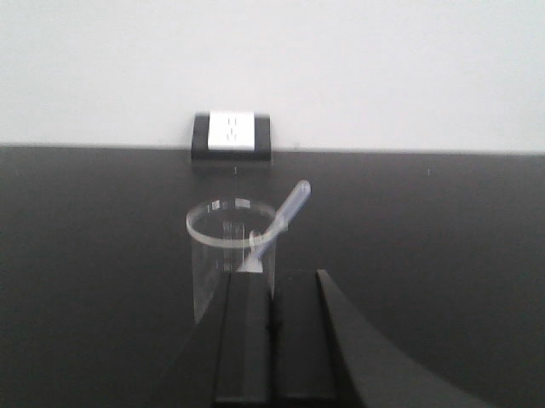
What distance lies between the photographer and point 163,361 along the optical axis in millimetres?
335

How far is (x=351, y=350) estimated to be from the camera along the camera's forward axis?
0.08 meters

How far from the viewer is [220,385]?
0.235 ft

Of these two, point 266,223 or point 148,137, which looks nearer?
point 266,223

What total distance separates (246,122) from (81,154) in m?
0.31

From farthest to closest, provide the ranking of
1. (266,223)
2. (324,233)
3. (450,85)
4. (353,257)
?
(450,85) > (324,233) > (353,257) > (266,223)

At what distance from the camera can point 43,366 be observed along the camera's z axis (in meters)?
0.33

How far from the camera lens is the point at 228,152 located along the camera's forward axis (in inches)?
30.64

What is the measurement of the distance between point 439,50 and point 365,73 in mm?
146

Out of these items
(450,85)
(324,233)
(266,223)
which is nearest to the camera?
(266,223)

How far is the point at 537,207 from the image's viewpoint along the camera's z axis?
634 mm

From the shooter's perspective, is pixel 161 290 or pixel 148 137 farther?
pixel 148 137

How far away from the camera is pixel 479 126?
0.87 m

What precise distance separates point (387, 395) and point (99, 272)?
436mm

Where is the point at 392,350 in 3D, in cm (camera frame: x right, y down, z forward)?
(2.3, 3.0, 8.0)

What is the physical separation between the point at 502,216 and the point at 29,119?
0.85 m

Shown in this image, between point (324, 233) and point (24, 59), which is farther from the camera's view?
point (24, 59)

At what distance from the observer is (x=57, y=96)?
0.81m

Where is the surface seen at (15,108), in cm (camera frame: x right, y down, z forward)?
(-49.2, -15.9, 81.2)

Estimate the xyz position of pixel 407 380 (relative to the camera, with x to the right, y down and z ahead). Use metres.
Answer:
(0.022, 0.031, 0.069)

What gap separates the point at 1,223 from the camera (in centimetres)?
54.0

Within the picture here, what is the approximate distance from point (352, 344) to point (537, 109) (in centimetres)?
96.5

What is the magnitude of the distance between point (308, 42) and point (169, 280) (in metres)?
0.55
